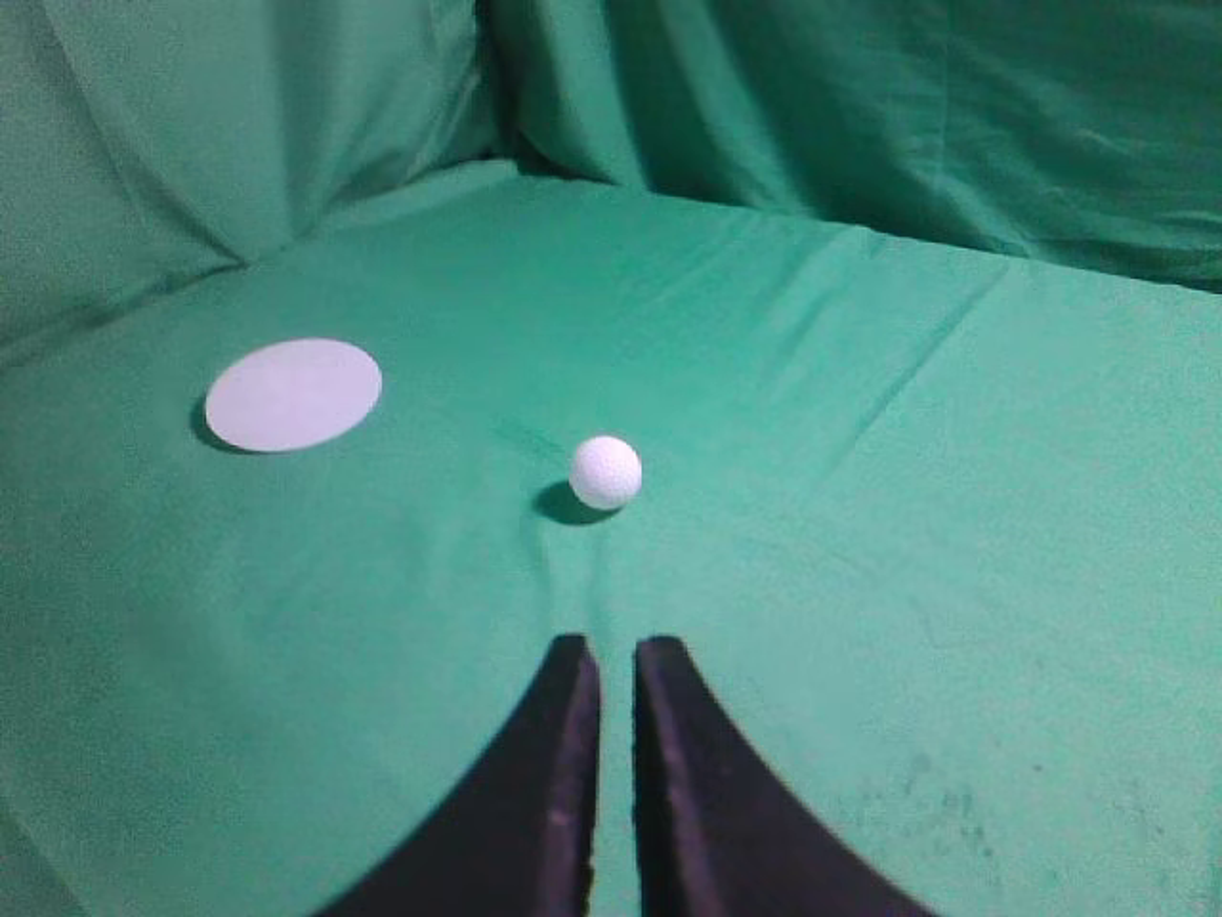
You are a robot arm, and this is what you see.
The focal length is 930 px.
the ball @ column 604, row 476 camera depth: 50 cm
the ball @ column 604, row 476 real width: 4 cm
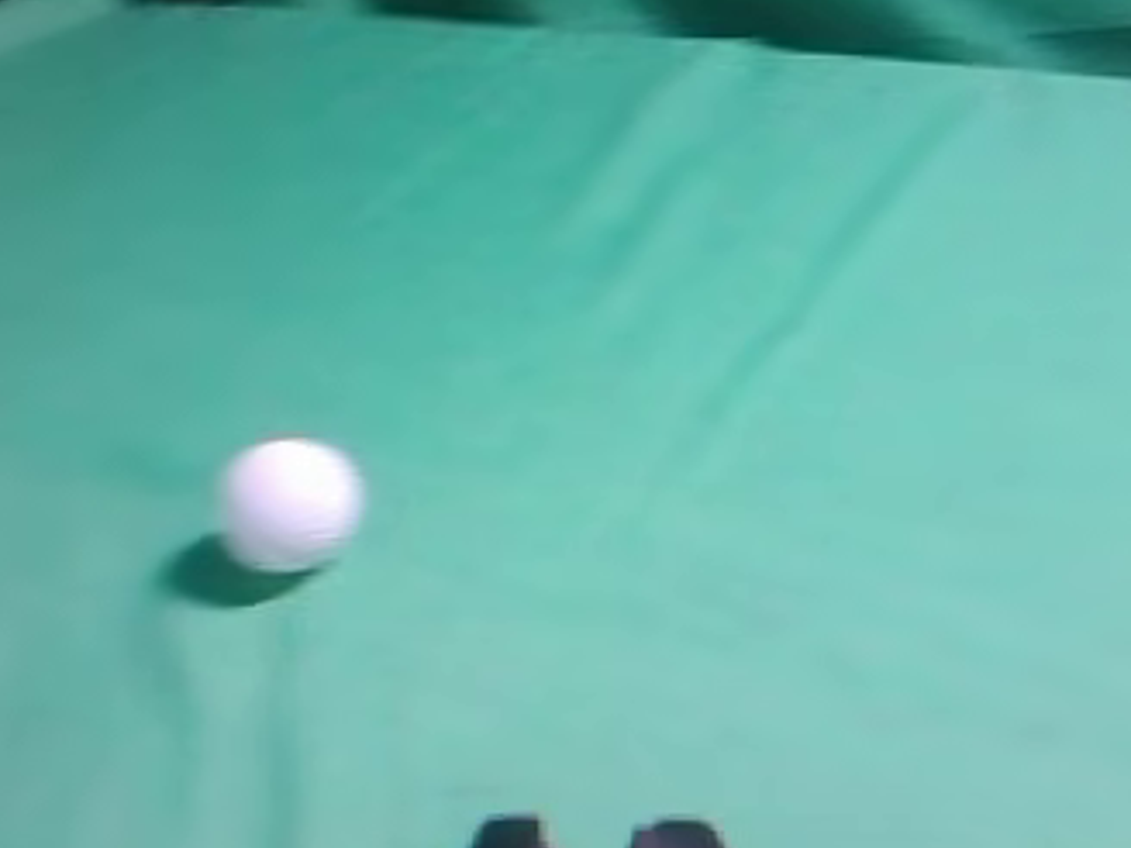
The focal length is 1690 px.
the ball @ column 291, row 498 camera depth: 50 cm
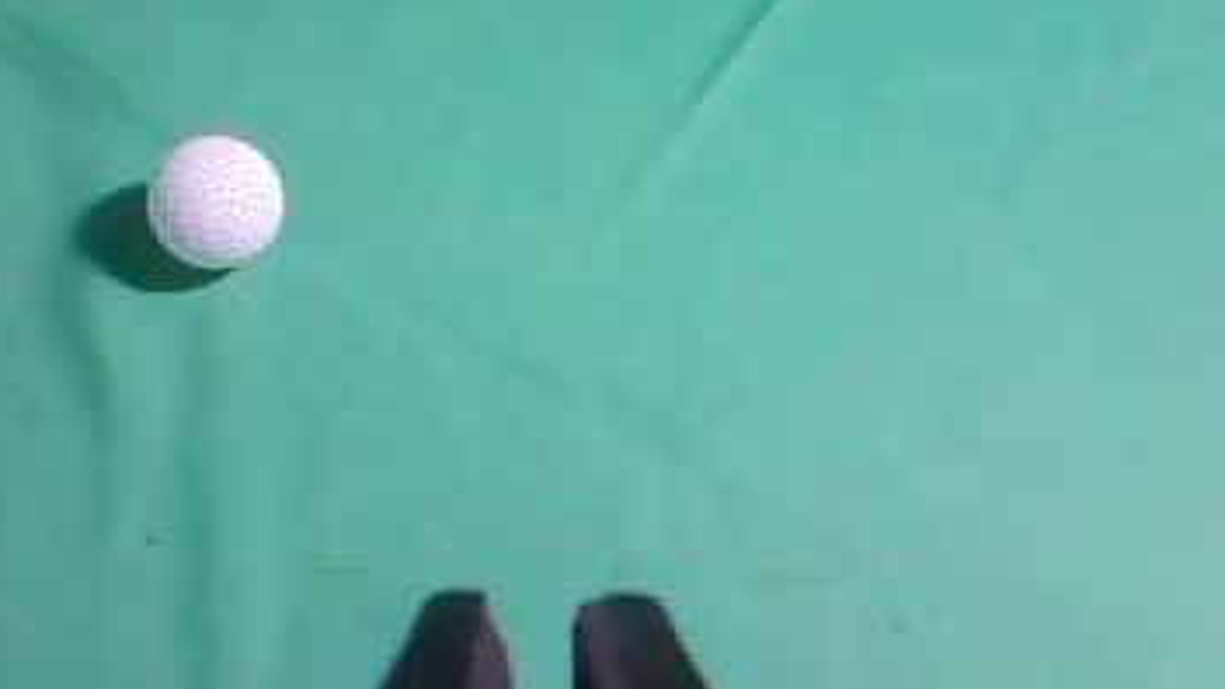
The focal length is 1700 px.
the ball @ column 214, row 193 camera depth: 50 cm
